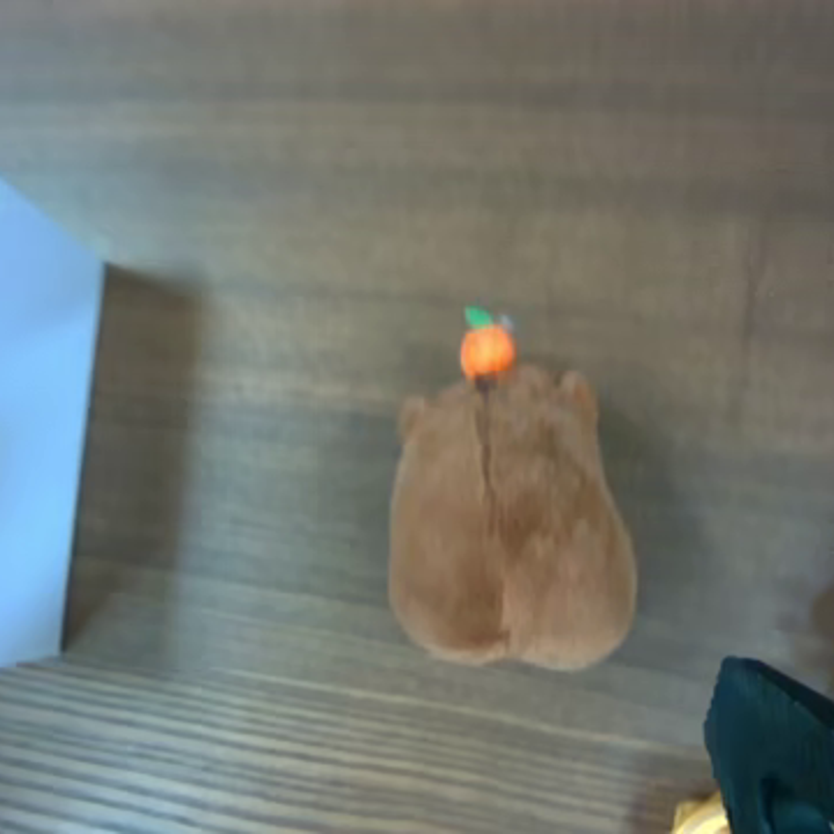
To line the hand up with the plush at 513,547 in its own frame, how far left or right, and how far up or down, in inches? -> right by 2.0 and down by 2.4
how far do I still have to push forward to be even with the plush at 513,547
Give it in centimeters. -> 12.2
